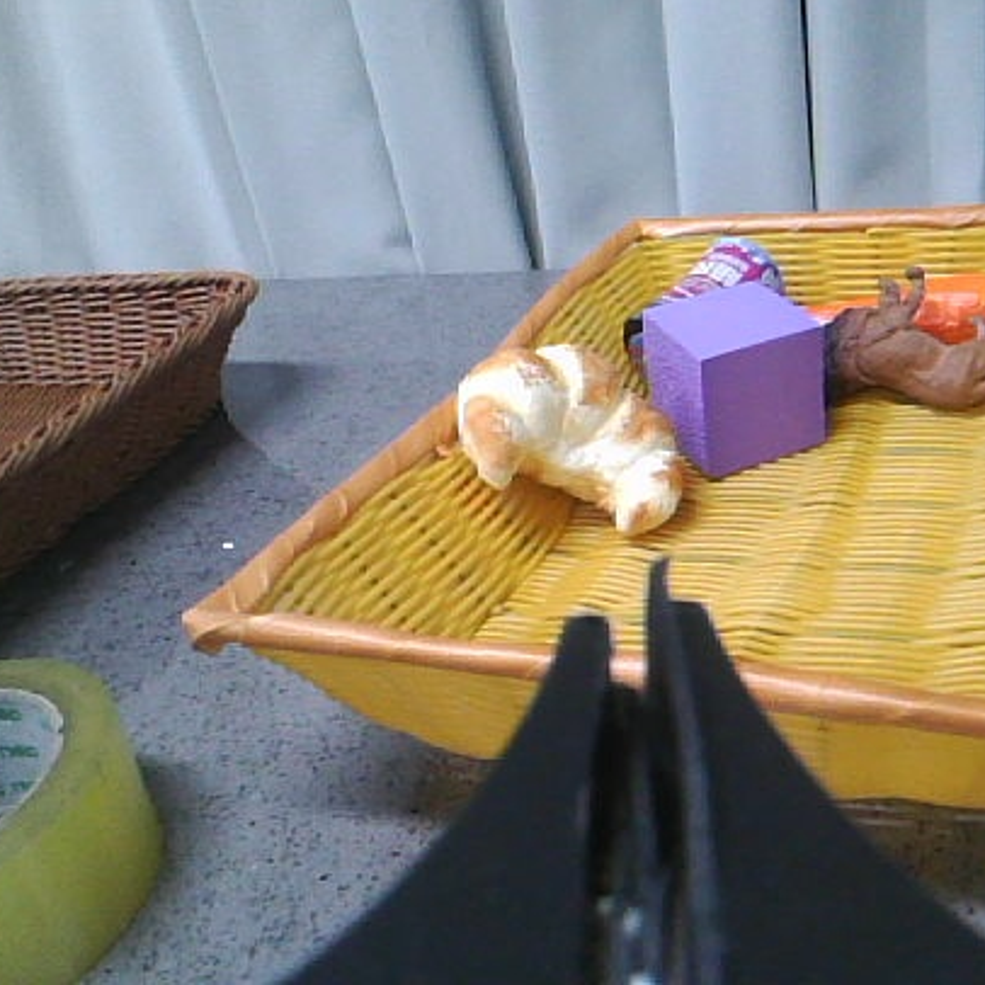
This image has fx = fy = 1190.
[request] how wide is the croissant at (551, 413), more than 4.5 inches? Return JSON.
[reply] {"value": false}
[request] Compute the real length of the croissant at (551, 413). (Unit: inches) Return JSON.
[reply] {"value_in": 3.7}
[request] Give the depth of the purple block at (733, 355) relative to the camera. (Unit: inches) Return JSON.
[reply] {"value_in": 19.2}
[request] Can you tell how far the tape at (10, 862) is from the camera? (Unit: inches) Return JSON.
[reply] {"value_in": 12.5}
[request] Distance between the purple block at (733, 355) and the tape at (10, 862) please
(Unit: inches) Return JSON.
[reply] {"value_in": 11.9}
